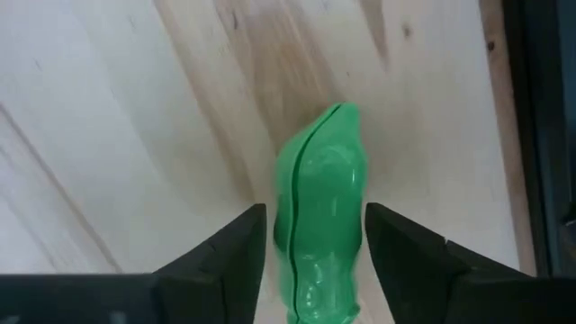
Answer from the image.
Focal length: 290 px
Query: Please report the distance between the lens and the spot at pixel [238, 277]. Measure in millimetres. No need to be exact. Reply in plain English.
Result: 69 mm.
Query: distance from camera to the green pea pod at [321, 198], in millimetres? No need to be exact. Reply in plain English.
Result: The green pea pod at [321, 198] sits about 93 mm away.
Query: camera to the spot at pixel [351, 21] distance pls
Measure in millimetres. No need to be exact. Reply in plain English.
Result: It's 102 mm away.
Query: What distance separates the spot at pixel [42, 170] from the camera, in millimetres? No need to be exact. Reply in plain English.
Result: The spot at pixel [42, 170] sits about 106 mm away.
Query: Tell me the distance between the spot at pixel [212, 170] and the green pea pod at [321, 198]. Measure in millimetres. No need to be exact. Reply in plain English.
Result: About 45 mm.
Query: How far from the camera would you say the spot at pixel [283, 105] is, in millimetres? No need to be exact. Reply in plain English.
Result: That's 108 mm.
